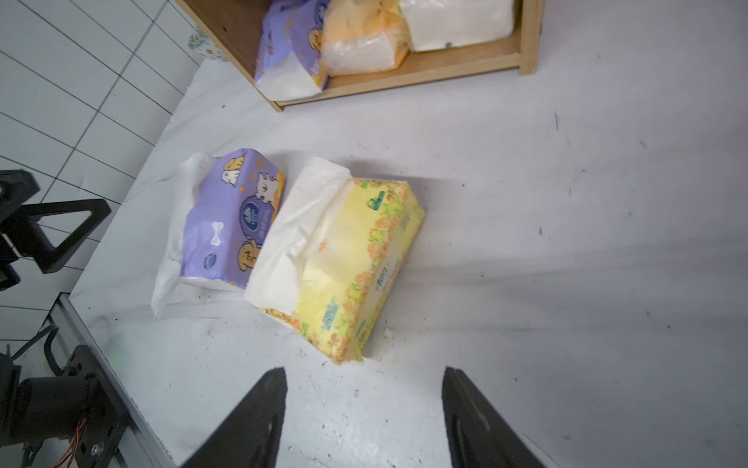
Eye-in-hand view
From the camera's perspective, should a hand pushing the purple pack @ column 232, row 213 sideways toward the gripper start on its right or left side?
left
As seen from the camera, a string stretched from the purple pack to the gripper would run in which direction, left or right?
right
